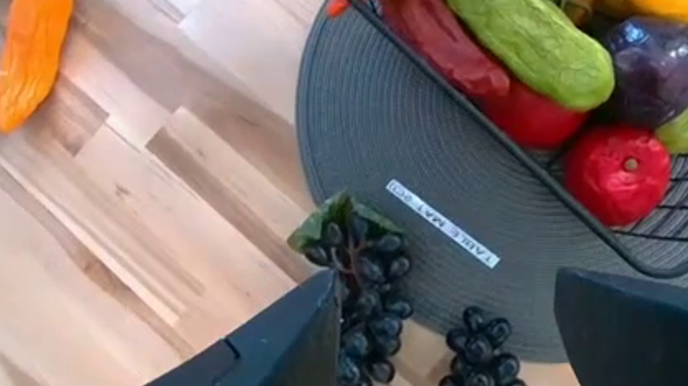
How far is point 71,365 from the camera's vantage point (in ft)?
1.407

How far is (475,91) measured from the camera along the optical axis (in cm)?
30.2

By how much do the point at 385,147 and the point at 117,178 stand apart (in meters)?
0.214

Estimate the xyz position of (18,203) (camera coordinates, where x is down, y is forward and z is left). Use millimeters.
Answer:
(9, 456, 259)

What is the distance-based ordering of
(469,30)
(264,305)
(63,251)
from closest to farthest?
(469,30), (264,305), (63,251)

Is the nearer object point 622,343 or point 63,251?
point 622,343

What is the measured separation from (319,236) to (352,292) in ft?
0.145

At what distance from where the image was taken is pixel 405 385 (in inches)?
15.02

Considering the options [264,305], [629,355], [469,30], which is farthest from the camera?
[264,305]

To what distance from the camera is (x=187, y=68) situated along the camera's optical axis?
0.446 m

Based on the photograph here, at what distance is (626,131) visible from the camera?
31.7 cm

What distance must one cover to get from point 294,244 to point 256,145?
96mm

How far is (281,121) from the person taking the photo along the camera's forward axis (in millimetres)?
426

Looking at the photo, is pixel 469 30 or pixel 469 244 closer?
pixel 469 30

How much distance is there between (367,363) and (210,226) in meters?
0.162

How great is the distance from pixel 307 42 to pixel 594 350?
38.1 cm

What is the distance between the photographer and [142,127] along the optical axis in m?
0.446

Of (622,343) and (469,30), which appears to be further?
(469,30)

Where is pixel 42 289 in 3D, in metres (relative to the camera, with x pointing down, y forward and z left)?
(0.076, 0.442, 0.234)

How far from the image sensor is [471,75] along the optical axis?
0.304 metres

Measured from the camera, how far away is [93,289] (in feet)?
1.425

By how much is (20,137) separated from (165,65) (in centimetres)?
13.4

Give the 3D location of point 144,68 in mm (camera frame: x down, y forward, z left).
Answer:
(-101, 453, 160)
